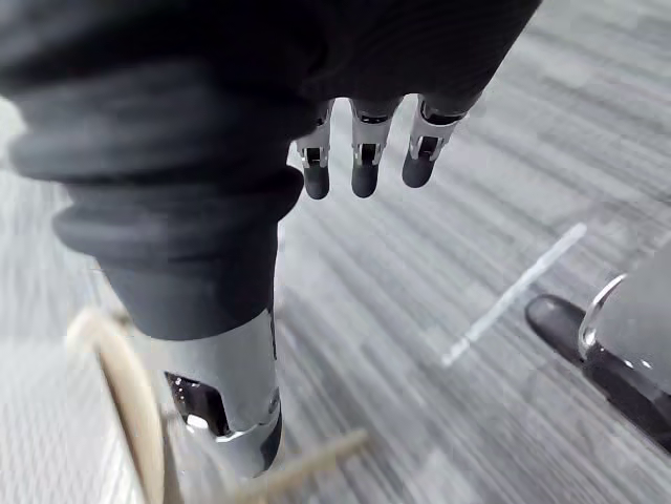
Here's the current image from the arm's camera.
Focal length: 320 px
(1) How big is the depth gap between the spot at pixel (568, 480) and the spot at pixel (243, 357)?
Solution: The gap is 39.6 cm.
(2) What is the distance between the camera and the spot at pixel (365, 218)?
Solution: 73.1 cm from the camera.
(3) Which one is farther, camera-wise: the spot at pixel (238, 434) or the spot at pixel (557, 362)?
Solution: The spot at pixel (557, 362) is deeper.
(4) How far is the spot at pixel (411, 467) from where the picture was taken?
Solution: Maybe 56.7 cm.
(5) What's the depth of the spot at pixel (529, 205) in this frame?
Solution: The spot at pixel (529, 205) sits about 55.3 cm away.
